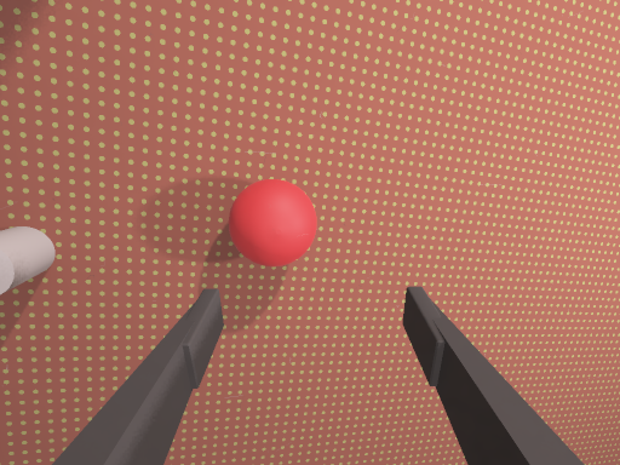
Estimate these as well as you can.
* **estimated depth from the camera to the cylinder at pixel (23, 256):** 8 inches.
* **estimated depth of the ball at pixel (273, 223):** 8 inches.
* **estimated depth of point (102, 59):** 9 inches.
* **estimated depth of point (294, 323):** 12 inches.
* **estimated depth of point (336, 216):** 11 inches.
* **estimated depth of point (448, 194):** 12 inches.
